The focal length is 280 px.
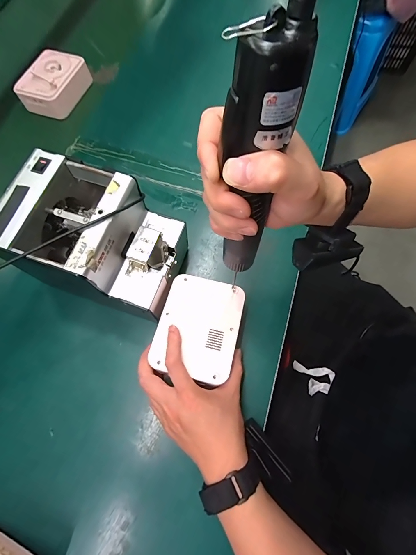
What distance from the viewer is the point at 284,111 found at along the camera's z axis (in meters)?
0.145

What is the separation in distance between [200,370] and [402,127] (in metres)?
1.838

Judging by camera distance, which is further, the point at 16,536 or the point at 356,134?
the point at 356,134

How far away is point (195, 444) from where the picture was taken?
11.65 inches

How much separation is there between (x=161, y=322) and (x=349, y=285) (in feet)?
1.386

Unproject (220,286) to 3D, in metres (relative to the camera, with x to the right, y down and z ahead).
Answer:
(0.017, 0.012, 0.369)

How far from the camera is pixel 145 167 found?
0.488 meters

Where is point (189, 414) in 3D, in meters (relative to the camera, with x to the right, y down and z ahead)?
(-0.019, 0.146, 0.296)

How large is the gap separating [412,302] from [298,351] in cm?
93.9

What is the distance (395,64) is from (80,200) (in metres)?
1.992

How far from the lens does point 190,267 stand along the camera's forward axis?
1.410 feet

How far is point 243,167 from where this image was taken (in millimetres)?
163

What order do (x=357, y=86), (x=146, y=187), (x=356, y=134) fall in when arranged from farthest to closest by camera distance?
1. (x=356, y=134)
2. (x=357, y=86)
3. (x=146, y=187)

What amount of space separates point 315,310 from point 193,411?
15.77 inches

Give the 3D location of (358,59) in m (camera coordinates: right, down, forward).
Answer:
(0.638, -0.923, 1.176)

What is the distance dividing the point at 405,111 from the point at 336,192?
1.995 m

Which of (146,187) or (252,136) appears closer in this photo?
(252,136)

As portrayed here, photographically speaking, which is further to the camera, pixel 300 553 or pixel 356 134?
pixel 356 134

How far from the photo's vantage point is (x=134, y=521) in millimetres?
323

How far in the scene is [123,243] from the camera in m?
0.347

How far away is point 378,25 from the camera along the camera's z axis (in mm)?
1062

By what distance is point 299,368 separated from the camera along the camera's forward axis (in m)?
0.470

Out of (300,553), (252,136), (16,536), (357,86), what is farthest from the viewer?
(357,86)
